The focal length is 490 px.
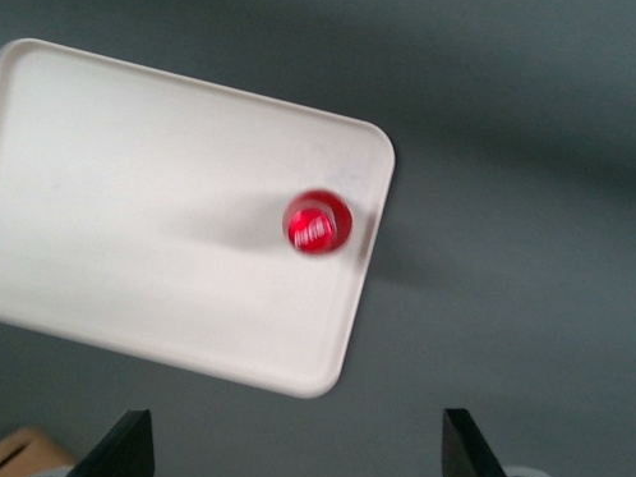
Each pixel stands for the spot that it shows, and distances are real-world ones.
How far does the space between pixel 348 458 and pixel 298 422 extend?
6.3 cm

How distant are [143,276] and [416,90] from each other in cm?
31.6

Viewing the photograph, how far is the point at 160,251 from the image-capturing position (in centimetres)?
47.7

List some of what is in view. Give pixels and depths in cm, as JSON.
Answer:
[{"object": "tray", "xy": [138, 223], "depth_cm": 47.5}]

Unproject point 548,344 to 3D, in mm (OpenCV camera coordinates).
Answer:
(228, 105, 479)

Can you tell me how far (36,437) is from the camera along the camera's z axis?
1.600 ft

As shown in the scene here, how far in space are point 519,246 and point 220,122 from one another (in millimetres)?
309

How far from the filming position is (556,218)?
0.468 m

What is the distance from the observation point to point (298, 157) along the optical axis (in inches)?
18.40

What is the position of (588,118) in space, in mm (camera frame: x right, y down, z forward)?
(255, -113, 461)

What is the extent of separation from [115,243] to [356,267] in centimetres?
23.5

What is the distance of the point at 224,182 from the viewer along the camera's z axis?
47.1 cm

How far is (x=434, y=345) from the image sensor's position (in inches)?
18.94

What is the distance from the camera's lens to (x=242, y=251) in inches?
18.73

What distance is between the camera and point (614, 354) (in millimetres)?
479
